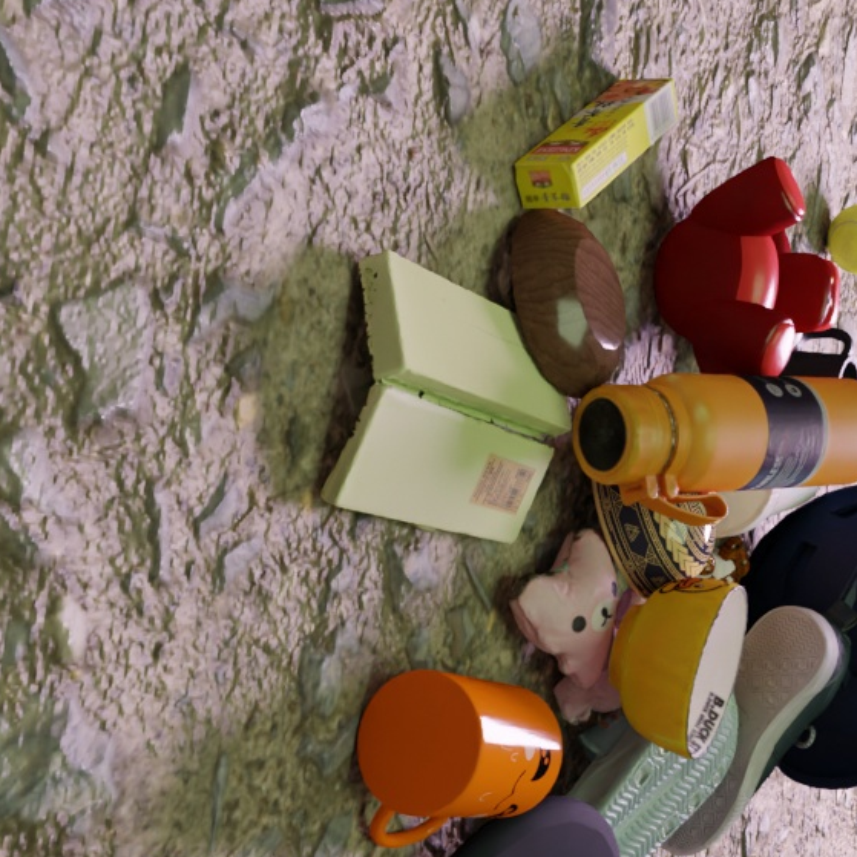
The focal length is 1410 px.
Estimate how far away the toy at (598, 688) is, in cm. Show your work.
Edges: (643, 601), (560, 714)
Real size ≈ 9.7 cm
Size in the image = √((643 − 560)² + (714 − 601)²) = 140 px
Distance = focal length × real size / size in the image = 1410 × 9.7 / 140 = 97.7 cm
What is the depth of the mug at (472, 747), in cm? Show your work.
Edges: (355, 757), (563, 757)
Real size ≈ 11.6 cm
Size in the image = 563 − 355 = 208 px
Distance = focal length × real size / size in the image = 1410 × 11.6 / 208 = 78.6 cm
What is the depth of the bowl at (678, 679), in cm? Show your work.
Edges: (692, 580), (691, 757)
Real size ≈ 11.5 cm
Size in the image = √((692 − 691)² + (757 − 580)²) = 177 px
Distance = focal length × real size / size in the image = 1410 × 11.5 / 177 = 91.6 cm
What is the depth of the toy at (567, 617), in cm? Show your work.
Edges: (605, 546), (523, 637)
Real size ≈ 7.9 cm
Size in the image = √((605 − 523)² + (637 − 546)²) = 122 px
Distance = focal length × real size / size in the image = 1410 × 7.9 / 122 = 91.3 cm
